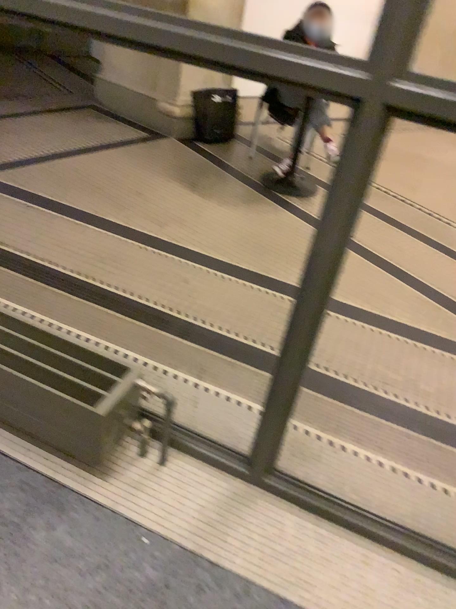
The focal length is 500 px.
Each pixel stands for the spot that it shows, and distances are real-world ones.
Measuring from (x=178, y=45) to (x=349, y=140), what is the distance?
394 mm

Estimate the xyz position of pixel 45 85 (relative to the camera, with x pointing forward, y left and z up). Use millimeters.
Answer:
(4922, 1780, 2073)

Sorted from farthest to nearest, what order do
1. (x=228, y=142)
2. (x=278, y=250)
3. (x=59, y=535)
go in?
(x=228, y=142)
(x=278, y=250)
(x=59, y=535)

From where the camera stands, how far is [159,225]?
285 centimetres

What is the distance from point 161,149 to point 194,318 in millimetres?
2107

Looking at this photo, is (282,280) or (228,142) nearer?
(282,280)

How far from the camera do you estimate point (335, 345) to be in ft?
6.44

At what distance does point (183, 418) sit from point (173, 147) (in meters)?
2.73

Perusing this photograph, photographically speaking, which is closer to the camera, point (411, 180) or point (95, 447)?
point (411, 180)

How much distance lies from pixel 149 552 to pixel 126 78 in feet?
12.8

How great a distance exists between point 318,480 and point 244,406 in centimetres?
36

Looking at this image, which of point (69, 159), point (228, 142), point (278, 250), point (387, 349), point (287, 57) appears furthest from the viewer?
point (228, 142)

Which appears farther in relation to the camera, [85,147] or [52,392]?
[85,147]

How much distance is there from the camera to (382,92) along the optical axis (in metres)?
0.90

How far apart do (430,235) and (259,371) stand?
109 cm

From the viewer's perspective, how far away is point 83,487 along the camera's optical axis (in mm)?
1416

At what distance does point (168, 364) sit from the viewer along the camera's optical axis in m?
1.94

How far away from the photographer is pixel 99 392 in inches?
52.0

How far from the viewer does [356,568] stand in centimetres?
136

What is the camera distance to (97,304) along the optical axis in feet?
7.06

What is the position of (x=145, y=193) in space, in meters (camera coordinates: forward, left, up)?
(3.15, 0.51, 0.66)

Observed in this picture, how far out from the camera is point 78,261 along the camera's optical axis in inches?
95.9

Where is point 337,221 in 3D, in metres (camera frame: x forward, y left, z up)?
(1.06, -0.23, 0.16)
